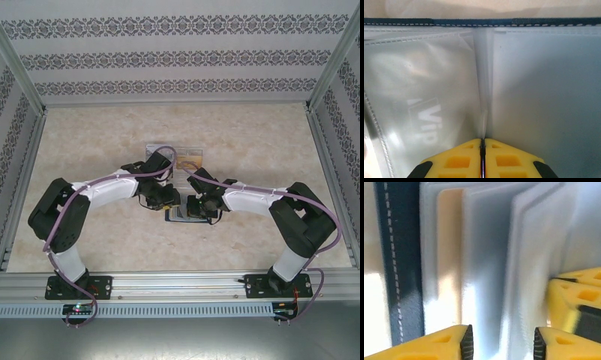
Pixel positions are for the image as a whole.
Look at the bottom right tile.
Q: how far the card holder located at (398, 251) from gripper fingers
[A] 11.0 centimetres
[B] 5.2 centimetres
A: B
